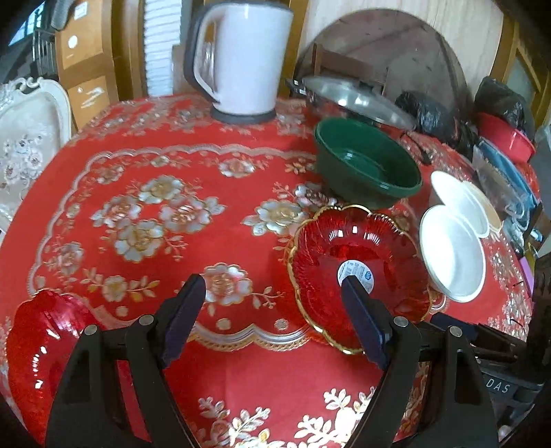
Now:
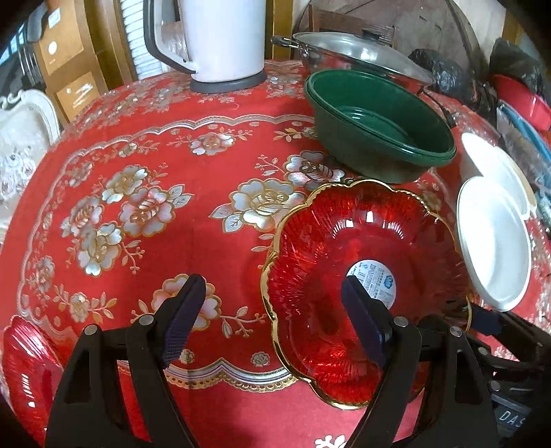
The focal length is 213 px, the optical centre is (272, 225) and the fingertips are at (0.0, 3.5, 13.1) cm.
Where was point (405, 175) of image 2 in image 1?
[381, 204]
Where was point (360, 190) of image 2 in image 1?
[349, 212]
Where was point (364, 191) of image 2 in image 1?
[351, 213]
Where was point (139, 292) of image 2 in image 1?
[182, 275]
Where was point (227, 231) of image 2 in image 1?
[255, 234]
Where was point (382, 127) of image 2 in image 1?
[367, 166]
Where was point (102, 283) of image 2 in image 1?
[143, 267]
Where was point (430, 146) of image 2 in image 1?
[402, 183]
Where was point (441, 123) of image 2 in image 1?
[413, 165]
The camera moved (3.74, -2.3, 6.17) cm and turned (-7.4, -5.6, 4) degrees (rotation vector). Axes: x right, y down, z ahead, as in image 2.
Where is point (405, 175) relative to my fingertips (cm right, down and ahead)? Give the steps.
Same point in image 1: (381, 204)
Lens distortion: too large to triangulate
Depth ≈ 16.7 cm
Right of the camera ≈ 12.4 cm
Down from the camera ≈ -4.6 cm
Offset = (right, down, depth) - fingertips = (12.4, -4.6, 16.7) - (0.0, 3.5, 13.1) = (12.4, -8.1, 3.6) cm
If I closed now, would that point be between the fingertips? no
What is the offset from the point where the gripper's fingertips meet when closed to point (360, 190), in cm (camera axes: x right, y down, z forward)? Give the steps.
Same point in image 1: (349, 212)
Lens distortion: too large to triangulate
Depth ≈ 15.4 cm
Right of the camera ≈ 6.8 cm
Down from the camera ≈ -2.7 cm
Offset = (right, down, depth) - fingertips = (6.8, -2.7, 15.4) - (0.0, 3.5, 13.1) = (6.8, -6.2, 2.3) cm
If I closed now, would that point be between the fingertips? no
